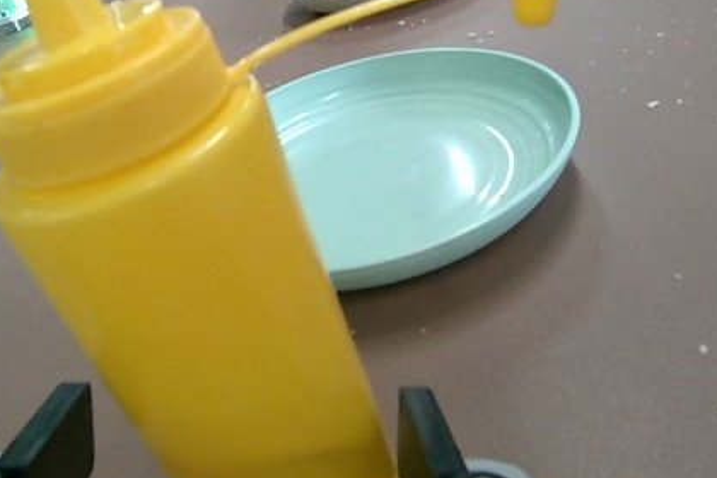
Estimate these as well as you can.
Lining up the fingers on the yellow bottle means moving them 0.008 meters to the left and 0.066 meters up.
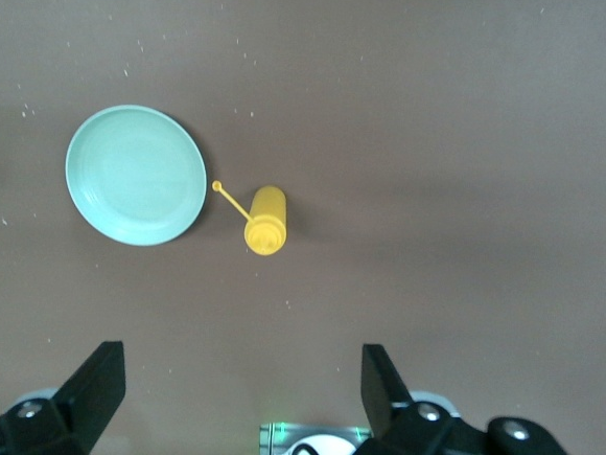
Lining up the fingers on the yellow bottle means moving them 0.004 meters to the right and 0.010 meters up.
